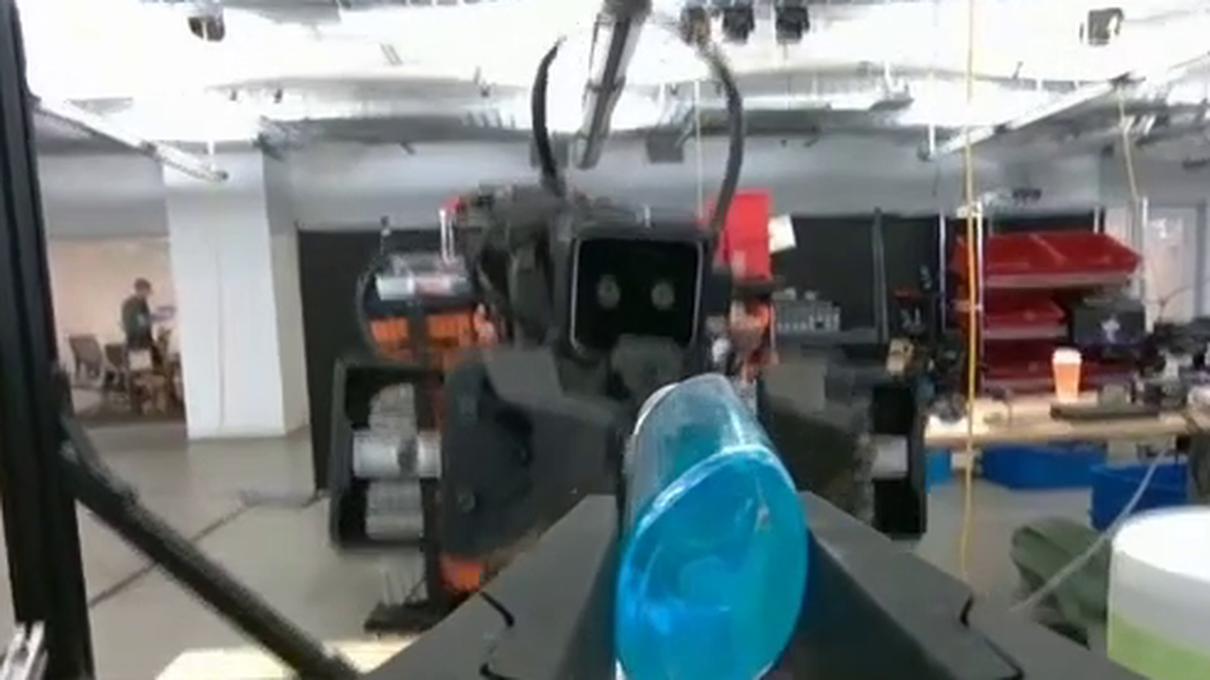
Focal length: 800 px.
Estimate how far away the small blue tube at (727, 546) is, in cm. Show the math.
Physical size ≈ 2.1 cm
Edge pixels: (624, 546), (806, 546)
Size in pixels = 806 - 624 = 182 px
Depth = focal length · physical size / size in pixels = 800 · 2.1 / 182 = 9.2 cm
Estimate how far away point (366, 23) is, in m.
4.053
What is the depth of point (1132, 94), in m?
4.871
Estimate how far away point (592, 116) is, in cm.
445.9
